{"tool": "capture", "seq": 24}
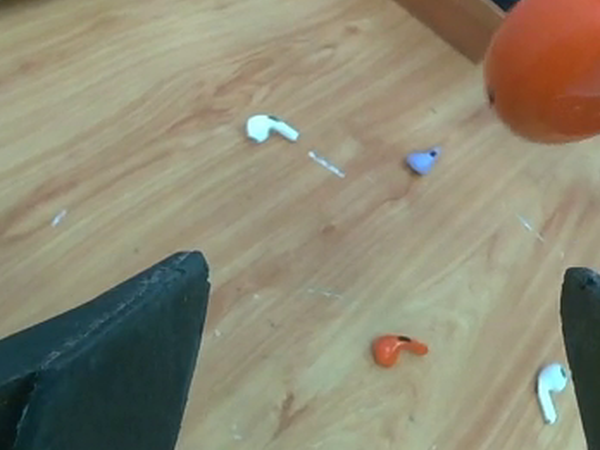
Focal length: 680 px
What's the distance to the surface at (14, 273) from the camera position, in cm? 33.1 cm
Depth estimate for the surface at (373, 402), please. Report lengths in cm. 34.7 cm
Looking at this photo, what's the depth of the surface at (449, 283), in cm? 40.1 cm
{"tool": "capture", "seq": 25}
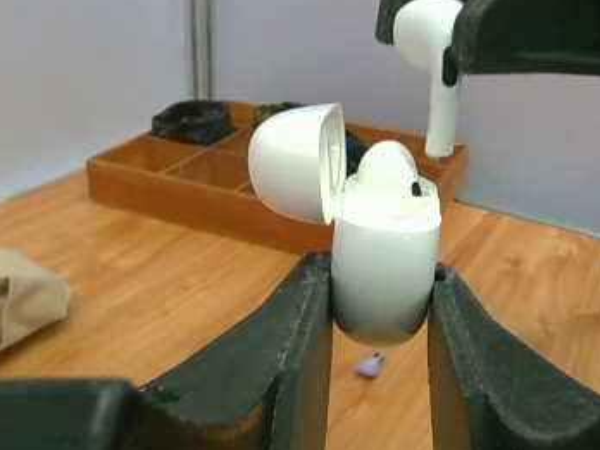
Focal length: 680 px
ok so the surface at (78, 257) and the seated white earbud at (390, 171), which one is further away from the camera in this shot the surface at (78, 257)
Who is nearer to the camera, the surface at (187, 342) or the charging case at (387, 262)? the charging case at (387, 262)
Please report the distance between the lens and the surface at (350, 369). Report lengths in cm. 50.2 cm
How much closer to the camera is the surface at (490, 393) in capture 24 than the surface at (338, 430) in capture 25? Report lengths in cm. 8.0 cm
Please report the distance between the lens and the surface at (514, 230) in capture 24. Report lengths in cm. 44.0 cm
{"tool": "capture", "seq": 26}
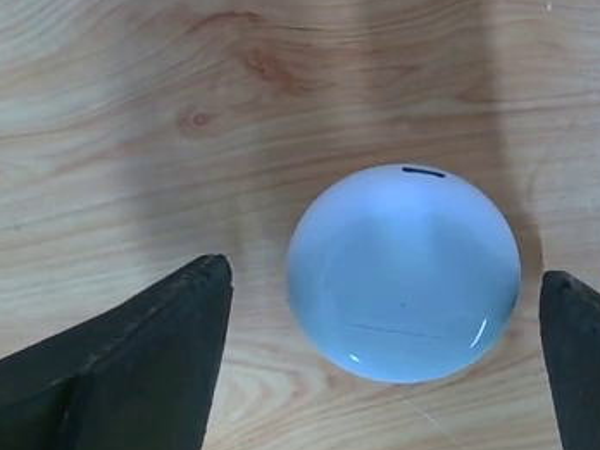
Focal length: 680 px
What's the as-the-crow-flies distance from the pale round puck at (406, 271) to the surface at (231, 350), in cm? 5.9 cm
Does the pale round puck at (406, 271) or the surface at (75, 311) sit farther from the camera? the surface at (75, 311)
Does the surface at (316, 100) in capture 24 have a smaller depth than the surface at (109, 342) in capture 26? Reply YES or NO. NO
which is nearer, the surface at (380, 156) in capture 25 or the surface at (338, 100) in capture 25 the surface at (380, 156) in capture 25
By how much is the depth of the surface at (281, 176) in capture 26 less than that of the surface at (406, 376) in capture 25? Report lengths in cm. 34.7 cm
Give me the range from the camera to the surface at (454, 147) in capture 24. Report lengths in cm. 46.5 cm
